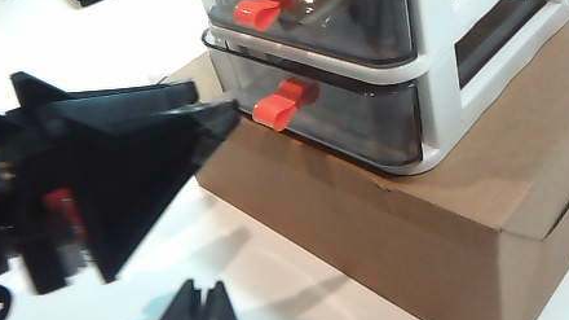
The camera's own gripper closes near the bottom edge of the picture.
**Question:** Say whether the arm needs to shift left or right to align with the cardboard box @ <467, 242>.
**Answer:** Right, no doubt.

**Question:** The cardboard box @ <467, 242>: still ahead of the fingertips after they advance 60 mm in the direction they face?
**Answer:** Yes.

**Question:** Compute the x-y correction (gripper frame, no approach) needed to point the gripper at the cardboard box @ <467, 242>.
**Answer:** Shift 91 mm right and 103 mm down.

